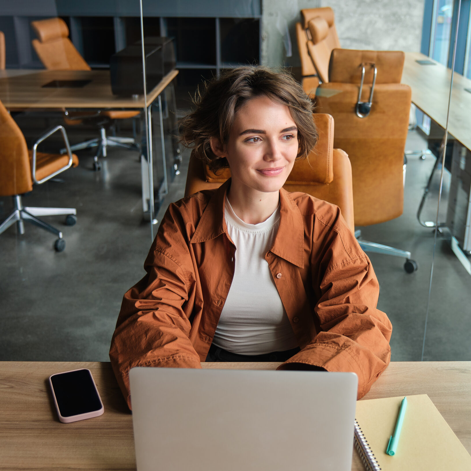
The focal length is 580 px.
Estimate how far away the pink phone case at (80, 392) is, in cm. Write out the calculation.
Edge pixels: (70, 370), (82, 419)
Actual size across the view ≈ 9.0 cm
Size in pixels = sqrt((82 - 70)^2 + (419 - 370)^2) = 50 px
Distance from the camera = focal length * actual size / size in pixels = 580 * 9.0 / 50 = 104.4 cm
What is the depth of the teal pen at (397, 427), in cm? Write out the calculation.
Edge pixels: (405, 396), (390, 455)
Actual size across the view ≈ 10.4 cm
Size in pixels = sqrt((405 - 390)^2 + (455 - 396)^2) = 61 px
Distance from the camera = focal length * actual size / size in pixels = 580 * 10.4 / 61 = 98.9 cm
